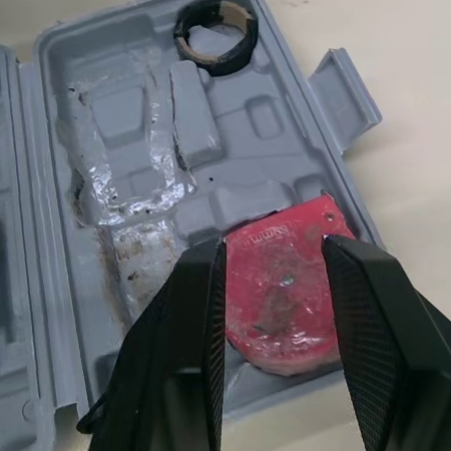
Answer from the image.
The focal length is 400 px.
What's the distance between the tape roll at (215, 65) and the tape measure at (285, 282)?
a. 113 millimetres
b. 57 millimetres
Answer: a
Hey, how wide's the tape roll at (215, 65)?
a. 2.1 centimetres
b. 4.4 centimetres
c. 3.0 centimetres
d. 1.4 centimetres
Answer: b
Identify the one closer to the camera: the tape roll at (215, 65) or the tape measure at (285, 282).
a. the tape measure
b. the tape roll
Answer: a
